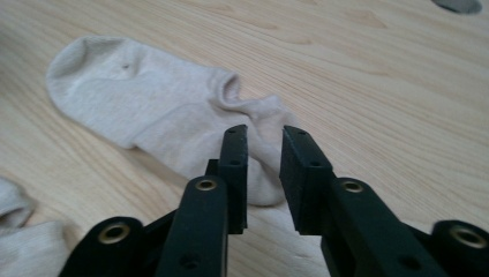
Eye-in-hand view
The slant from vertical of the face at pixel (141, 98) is 87 degrees.
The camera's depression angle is 58 degrees.
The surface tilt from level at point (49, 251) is 55 degrees.
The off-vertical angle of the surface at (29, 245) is 58 degrees.
